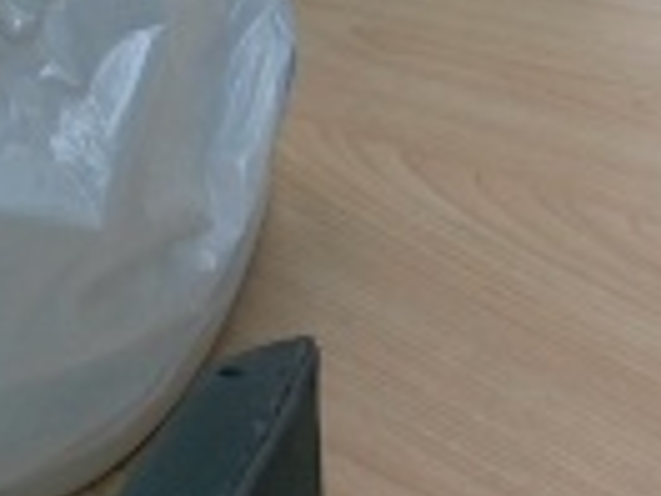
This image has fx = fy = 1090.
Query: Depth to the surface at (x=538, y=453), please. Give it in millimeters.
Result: 235
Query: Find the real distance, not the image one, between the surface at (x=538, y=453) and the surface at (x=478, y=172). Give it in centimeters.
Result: 11.2
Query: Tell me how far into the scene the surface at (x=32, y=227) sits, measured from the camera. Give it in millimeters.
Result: 186
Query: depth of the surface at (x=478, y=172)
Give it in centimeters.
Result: 32.5
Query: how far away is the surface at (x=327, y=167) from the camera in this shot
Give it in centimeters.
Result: 35.0
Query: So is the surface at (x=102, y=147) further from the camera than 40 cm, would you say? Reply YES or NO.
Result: NO
